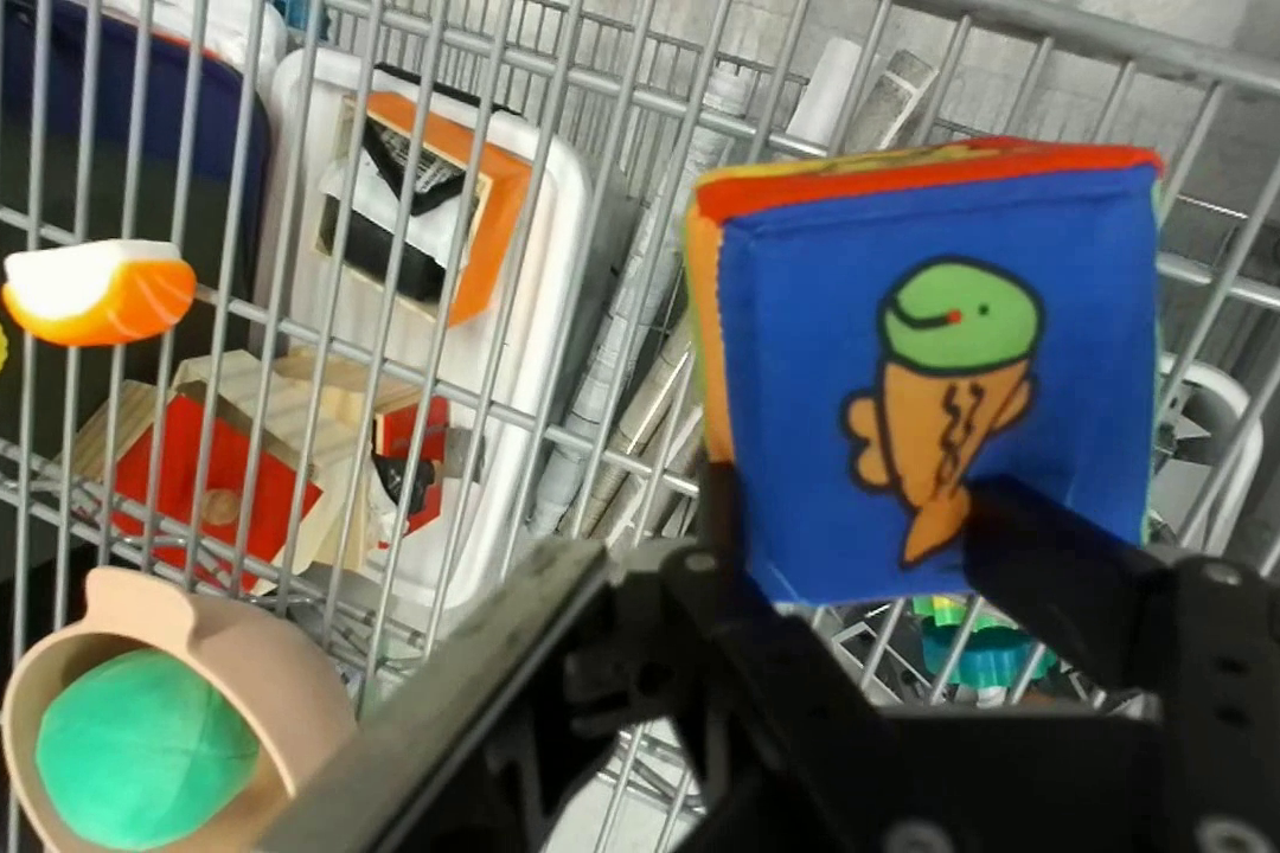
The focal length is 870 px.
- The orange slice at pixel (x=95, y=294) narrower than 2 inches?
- Yep.
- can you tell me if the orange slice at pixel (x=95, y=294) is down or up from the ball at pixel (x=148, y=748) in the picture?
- Up.
